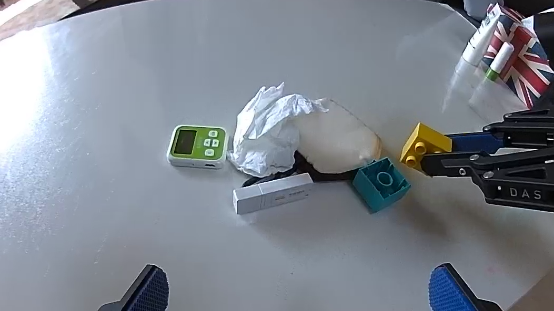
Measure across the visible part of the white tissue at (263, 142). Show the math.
True span ≈ 6.5 cm
Edges: (245, 172), (293, 94)
Apparent span = √((293 - 245)² + (172 - 94)²) = 92 px
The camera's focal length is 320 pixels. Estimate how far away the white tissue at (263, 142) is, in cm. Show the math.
Depth = focal length × true span / apparent span = 320 × 6.5 / 92 = 22.6 cm
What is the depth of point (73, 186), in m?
0.212
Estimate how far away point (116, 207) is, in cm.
21.1
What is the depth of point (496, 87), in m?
0.420
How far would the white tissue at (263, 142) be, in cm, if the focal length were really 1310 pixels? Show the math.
Depth = focal length × true span / apparent span = 1310 × 6.5 / 92 = 92.6 cm
